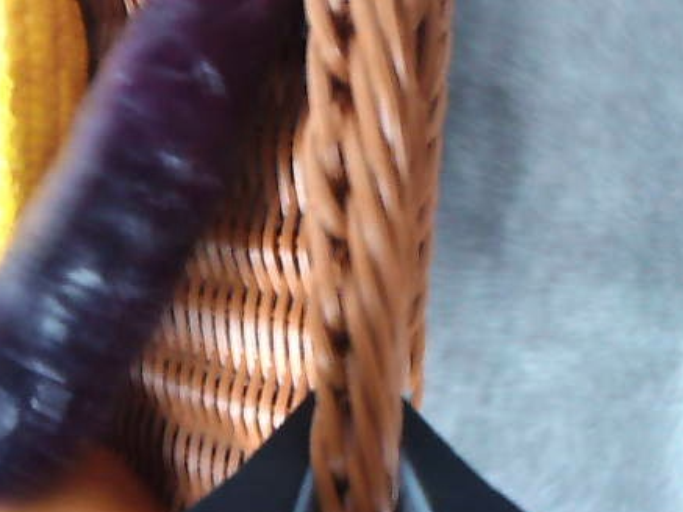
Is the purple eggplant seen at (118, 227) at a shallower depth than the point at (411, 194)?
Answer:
no
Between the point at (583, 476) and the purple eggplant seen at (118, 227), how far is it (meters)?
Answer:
0.121
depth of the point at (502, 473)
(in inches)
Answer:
7.1
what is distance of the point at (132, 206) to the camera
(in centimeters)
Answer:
13.7
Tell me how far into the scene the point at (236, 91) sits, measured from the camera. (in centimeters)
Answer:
14.0
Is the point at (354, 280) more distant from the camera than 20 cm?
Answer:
no
